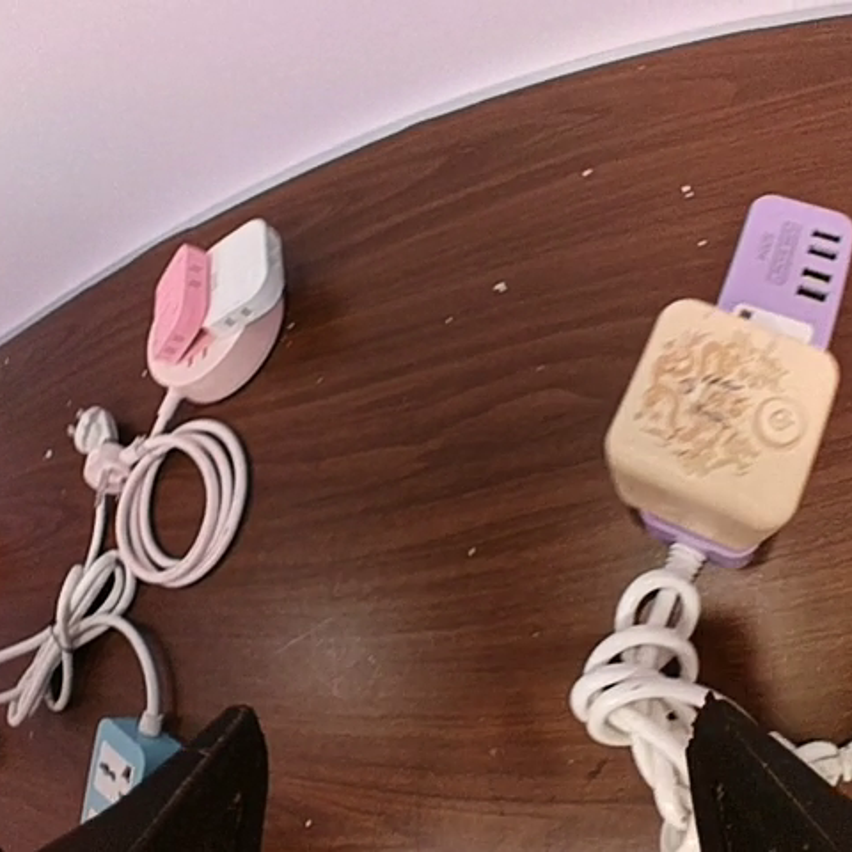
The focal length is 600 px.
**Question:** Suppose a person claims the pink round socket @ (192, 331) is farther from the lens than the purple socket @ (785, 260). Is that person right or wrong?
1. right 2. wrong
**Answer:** 1

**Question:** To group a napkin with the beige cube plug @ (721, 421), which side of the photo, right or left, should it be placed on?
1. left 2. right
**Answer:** 2

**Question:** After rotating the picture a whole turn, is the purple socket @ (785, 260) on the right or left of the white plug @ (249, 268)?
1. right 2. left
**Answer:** 1

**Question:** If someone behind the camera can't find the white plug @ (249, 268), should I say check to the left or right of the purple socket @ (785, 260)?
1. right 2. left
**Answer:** 2

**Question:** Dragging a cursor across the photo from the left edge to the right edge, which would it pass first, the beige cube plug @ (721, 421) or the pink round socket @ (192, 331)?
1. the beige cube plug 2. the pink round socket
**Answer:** 2

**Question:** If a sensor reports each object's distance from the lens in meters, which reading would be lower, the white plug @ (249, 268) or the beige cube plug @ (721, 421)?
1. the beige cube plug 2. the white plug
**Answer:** 1

